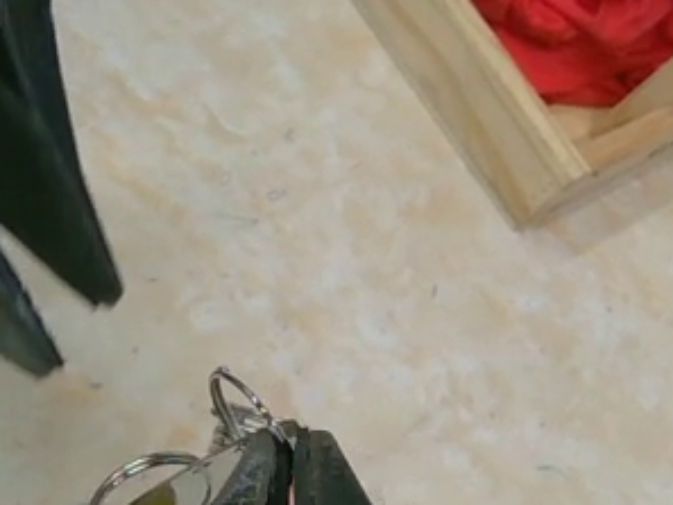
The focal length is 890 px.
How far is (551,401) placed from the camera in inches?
17.27

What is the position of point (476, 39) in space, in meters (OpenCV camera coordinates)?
(0.071, -0.107, 0.462)

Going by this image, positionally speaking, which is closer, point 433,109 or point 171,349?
point 171,349

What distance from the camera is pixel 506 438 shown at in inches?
16.43

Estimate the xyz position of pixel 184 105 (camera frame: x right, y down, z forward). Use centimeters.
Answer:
(-7.3, -7.0, 43.0)

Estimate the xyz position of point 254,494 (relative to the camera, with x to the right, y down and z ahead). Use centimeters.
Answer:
(-1.0, 3.0, 10.7)

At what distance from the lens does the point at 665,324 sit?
0.50 meters

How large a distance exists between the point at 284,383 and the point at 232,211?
0.281ft

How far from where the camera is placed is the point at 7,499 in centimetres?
31.3

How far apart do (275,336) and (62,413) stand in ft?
0.33

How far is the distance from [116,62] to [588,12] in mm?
257

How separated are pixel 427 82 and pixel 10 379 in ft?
0.90

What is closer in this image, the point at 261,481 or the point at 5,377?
the point at 261,481

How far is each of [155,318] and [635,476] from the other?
0.25 metres

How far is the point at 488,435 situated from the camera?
16.28 inches

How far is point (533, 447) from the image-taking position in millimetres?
422

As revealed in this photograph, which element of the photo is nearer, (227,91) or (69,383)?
(69,383)

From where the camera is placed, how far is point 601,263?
50.0cm

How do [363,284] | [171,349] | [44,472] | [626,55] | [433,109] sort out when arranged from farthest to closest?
1. [626,55]
2. [433,109]
3. [363,284]
4. [171,349]
5. [44,472]

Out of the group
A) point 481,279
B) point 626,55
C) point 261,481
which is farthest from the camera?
point 626,55

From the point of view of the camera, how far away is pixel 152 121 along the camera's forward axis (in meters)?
0.42

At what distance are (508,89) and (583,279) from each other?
0.373 ft

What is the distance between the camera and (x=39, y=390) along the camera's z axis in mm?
337
